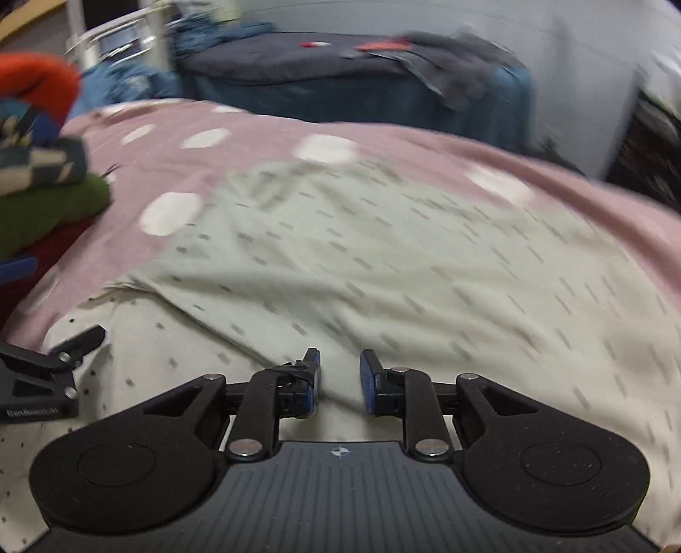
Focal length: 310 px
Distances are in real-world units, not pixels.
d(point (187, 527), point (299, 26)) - 218.4 centimetres.
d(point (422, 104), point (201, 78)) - 113.7 centimetres.
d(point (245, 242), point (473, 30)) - 136.7 centimetres.
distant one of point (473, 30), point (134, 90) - Point (473, 30).
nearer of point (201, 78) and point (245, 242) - Point (245, 242).
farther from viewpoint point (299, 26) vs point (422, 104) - Point (299, 26).
